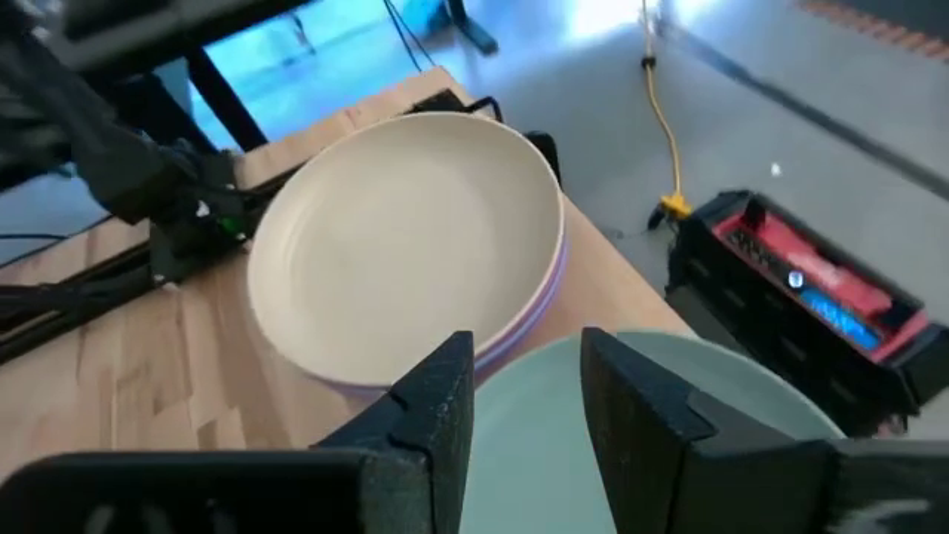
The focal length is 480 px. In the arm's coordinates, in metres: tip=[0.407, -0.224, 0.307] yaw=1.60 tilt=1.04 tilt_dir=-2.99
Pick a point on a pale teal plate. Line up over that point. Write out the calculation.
Pale teal plate: pixel (536, 488)
Going straight down, the gripper lands at: (572, 503)
Offset right in the picture ≈ -0.017 m
Offset up in the picture ≈ 0.007 m
Picture right, in the arm's axes = (cos(yaw), sin(yaw)) = (cos(1.60), sin(1.60)) = (-0.029, 1.000)
Picture up, in the arm's axes = (-sin(yaw), cos(yaw)) = (-1.000, -0.029)
Move = offset right × picture right + offset up × picture up = -0.017 × (-0.029, 1.000) + 0.007 × (-1.000, -0.029) = (-0.007, -0.017) m
Goal = tip + move = (0.407, -0.224) + (-0.007, -0.017) = (0.400, -0.241) m
Distance to move = √((-0.007)² + (-0.017)²) = 0.018 m
Lined up before moving (within 0.02 m)? 0.018 < 0.02, so yes
